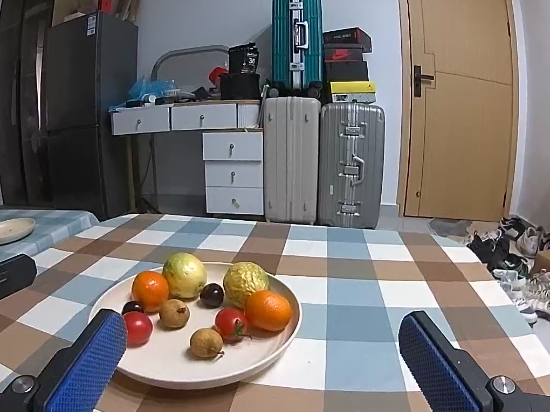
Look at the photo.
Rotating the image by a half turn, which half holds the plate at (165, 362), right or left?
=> Right
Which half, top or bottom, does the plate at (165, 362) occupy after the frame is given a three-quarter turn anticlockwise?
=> Top
